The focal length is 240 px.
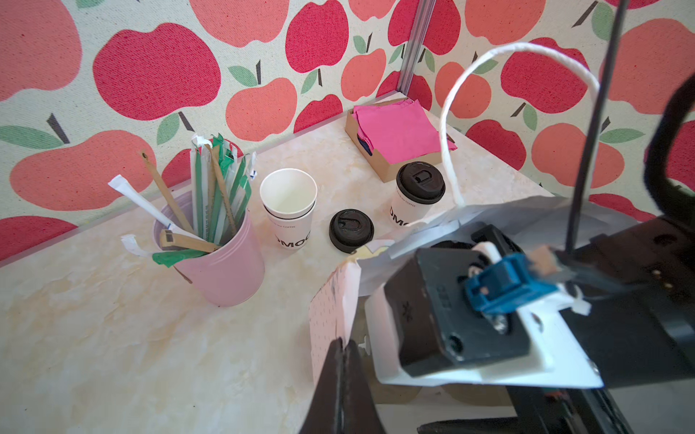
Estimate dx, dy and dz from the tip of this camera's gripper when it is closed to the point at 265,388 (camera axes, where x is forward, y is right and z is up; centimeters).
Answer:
(24.5, -10.5, -18.0)

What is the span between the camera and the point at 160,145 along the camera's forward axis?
18.83 inches

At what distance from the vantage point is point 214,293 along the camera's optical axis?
35.0 cm

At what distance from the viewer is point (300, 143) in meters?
0.636

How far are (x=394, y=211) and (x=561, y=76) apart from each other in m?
0.505

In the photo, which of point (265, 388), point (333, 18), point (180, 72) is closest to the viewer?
point (265, 388)

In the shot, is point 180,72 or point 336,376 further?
point 180,72

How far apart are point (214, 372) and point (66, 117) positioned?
420mm

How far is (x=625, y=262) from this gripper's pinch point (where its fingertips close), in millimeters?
131

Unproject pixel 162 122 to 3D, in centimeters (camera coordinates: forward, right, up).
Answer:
(45.9, -33.8, 15.7)

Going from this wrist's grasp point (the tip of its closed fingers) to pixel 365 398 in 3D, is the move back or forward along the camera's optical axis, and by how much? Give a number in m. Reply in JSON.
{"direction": "back", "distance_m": 0.029}

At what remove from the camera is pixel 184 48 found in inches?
16.37

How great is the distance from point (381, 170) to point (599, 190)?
0.553 metres

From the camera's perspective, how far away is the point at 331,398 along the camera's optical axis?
65mm

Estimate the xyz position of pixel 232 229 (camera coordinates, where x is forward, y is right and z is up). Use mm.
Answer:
(336, -151, -23)

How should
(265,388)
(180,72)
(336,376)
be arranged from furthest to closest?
(180,72), (265,388), (336,376)

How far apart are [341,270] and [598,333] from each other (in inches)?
4.63

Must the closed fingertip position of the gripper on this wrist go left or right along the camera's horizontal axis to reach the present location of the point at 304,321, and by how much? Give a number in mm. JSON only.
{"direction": "left", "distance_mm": 60}

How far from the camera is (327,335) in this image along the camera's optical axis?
109 mm

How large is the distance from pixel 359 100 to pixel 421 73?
239 mm

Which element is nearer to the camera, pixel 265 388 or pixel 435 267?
pixel 435 267

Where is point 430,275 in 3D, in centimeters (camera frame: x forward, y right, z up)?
(8.6, 3.1, -2.1)

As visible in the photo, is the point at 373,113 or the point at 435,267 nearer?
the point at 435,267

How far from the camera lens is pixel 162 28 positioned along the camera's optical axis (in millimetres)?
382

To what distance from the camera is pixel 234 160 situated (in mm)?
302

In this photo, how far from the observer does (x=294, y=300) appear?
0.410 meters

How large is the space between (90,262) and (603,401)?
0.620 meters
